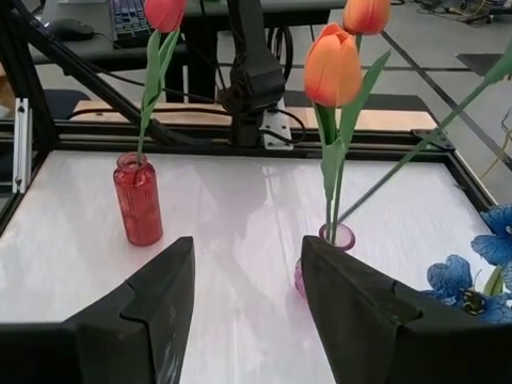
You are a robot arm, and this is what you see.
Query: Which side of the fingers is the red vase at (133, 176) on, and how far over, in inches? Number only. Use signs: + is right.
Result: -4.3
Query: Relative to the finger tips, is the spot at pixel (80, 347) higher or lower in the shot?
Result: lower
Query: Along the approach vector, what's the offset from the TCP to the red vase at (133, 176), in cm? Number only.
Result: 29.6
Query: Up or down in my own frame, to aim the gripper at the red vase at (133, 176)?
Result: down
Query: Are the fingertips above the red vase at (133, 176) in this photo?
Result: no
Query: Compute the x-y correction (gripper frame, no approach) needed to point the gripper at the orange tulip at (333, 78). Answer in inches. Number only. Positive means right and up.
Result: (2.2, 1.9)
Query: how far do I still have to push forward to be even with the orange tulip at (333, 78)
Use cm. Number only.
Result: 11.0
